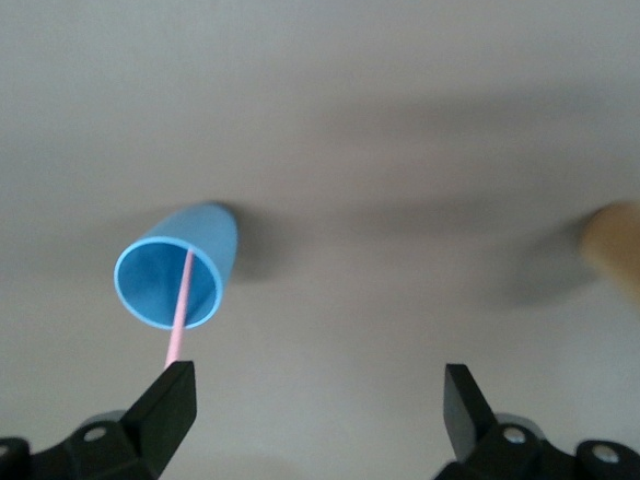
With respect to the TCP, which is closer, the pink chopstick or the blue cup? pink chopstick
